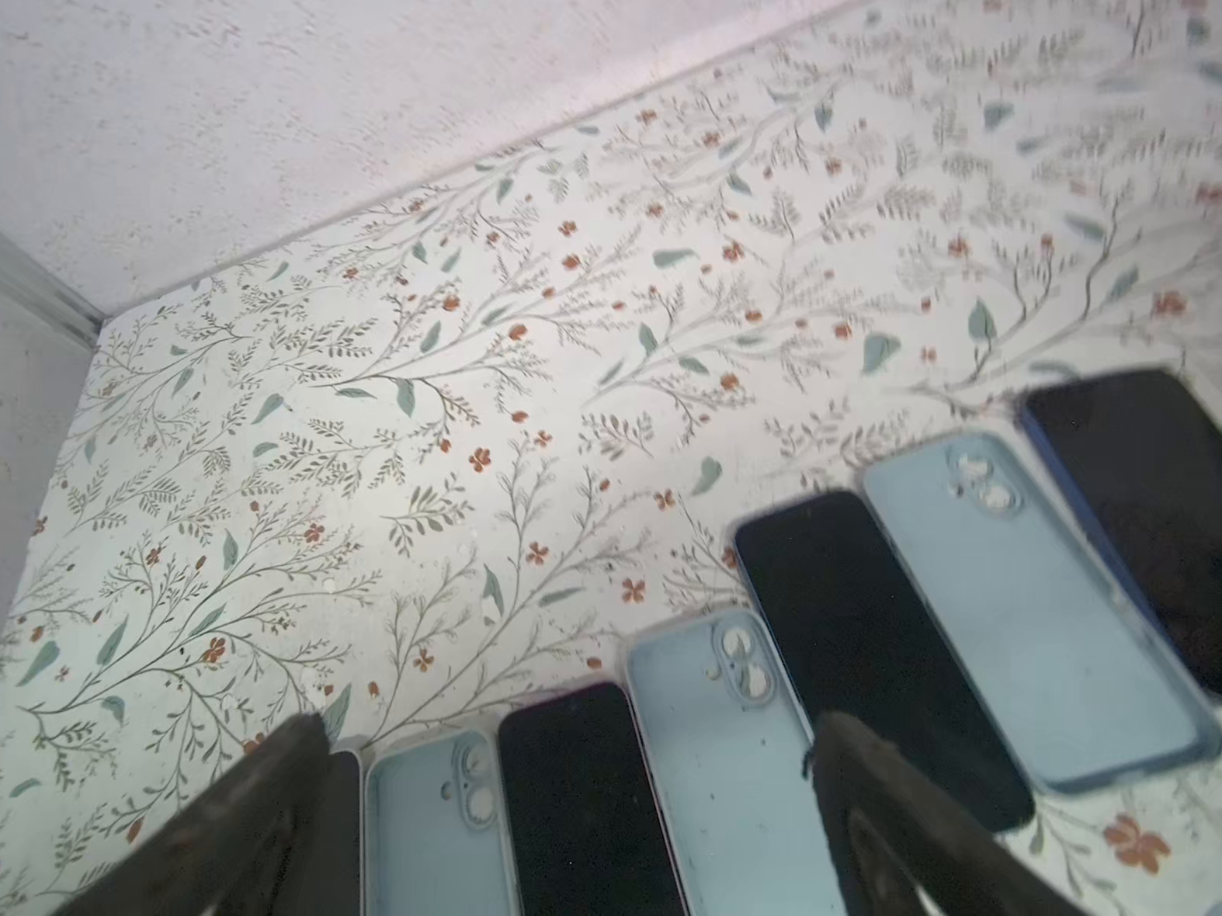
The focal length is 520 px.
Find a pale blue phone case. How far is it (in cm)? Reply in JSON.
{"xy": [1091, 700], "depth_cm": 22.4}
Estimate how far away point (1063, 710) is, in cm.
22.4
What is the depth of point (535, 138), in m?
0.53
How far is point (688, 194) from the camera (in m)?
0.43
